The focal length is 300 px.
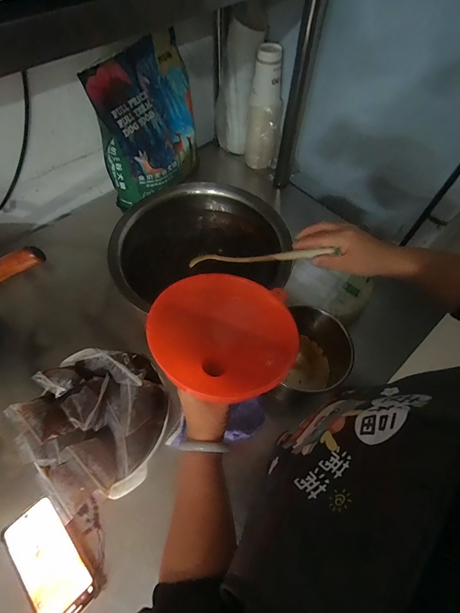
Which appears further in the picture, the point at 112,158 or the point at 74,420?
the point at 112,158

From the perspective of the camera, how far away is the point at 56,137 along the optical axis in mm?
677

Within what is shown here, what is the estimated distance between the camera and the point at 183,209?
0.59 metres

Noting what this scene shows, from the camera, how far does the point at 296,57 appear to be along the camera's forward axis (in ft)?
1.96

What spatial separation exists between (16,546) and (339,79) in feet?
3.62

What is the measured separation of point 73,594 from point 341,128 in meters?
1.00

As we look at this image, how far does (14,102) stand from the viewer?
578 mm

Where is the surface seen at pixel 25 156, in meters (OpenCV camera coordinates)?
(-0.453, -0.332, 0.664)

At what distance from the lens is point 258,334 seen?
1.221 feet

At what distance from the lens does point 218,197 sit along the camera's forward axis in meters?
0.61

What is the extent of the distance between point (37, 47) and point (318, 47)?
50.9 centimetres

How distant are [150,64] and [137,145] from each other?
0.17 m

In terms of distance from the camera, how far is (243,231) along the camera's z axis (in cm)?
62.3

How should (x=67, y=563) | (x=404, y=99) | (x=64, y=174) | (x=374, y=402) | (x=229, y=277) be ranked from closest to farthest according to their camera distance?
1. (x=374, y=402)
2. (x=229, y=277)
3. (x=67, y=563)
4. (x=404, y=99)
5. (x=64, y=174)

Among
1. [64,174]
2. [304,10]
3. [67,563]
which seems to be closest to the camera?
[67,563]

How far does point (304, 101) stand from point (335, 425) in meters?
0.70

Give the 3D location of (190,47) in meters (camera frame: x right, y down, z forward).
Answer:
(-0.099, -0.654, 0.758)

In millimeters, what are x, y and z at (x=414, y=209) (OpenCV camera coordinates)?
(454, -240, 739)

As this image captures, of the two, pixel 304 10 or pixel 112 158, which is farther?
pixel 112 158

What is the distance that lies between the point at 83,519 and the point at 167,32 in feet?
3.10

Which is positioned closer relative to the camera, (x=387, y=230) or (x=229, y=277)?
(x=229, y=277)

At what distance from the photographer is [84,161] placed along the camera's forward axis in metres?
0.75

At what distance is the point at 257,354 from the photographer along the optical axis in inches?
14.62
